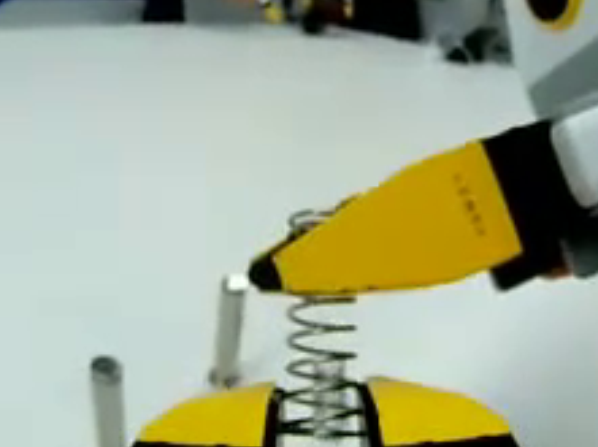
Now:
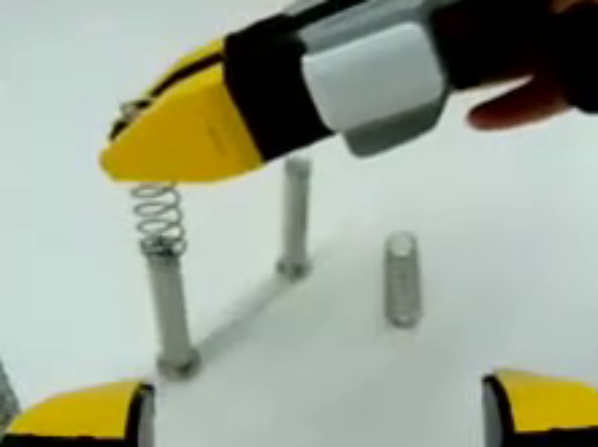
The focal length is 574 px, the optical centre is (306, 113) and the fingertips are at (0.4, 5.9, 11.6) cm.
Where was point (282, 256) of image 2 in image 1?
[214, 367]
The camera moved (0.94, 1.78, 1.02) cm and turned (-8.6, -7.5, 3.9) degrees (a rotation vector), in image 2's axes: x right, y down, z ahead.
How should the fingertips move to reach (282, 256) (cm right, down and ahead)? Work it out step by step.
In image 1: (214, 367)
Lens distortion: too large to triangulate
Depth ~ 26.1 cm
Right of the camera = (x - centre x) * depth / focal length = (282 - 306) * 26.1 / 574 = -1.1 cm
Down from the camera = (y - centre y) * depth / focal length = (256 - 113) * 26.1 / 574 = 6.5 cm
Offset = (right, down, depth) - fingertips = (-1.1, 6.5, 26.1) - (0.4, 5.9, 11.6) = (-1.5, 0.6, 14.5) cm
Between the fingers? no
